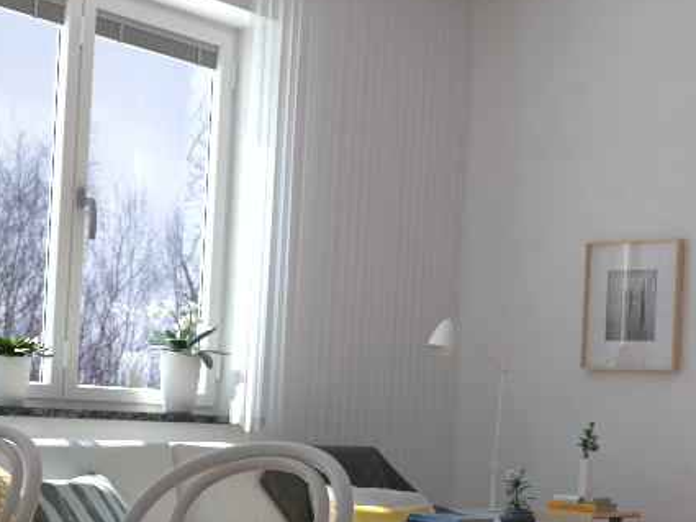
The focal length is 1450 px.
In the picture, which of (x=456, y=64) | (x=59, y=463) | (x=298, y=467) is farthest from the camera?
(x=456, y=64)

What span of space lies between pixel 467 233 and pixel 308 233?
3.49 feet

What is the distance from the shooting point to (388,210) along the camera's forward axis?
5990mm

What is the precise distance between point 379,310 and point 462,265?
2.27 ft

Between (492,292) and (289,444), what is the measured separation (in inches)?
178

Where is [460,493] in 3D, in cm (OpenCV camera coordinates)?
(50, 102, 632)

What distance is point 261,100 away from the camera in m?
5.46

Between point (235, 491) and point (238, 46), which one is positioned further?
point (238, 46)

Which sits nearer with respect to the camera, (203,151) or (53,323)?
(53,323)

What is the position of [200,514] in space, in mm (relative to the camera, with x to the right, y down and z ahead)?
(-484, 833, 4739)

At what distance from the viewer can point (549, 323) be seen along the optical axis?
6.12m

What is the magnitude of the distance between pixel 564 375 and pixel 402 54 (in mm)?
1493

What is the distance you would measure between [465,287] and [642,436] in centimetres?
112

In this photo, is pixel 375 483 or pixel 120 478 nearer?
pixel 120 478

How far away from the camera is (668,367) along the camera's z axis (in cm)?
567

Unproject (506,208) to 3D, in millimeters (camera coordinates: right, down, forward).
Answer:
(692, -225, 6337)

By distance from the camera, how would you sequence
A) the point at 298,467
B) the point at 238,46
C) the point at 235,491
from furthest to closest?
the point at 238,46
the point at 235,491
the point at 298,467

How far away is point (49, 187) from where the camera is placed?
5.15 m

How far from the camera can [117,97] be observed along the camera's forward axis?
5.38 meters

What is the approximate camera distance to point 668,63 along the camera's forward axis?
5.89 metres

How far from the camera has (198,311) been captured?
18.5 feet

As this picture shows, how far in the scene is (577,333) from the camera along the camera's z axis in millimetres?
6019

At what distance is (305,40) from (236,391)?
138 cm
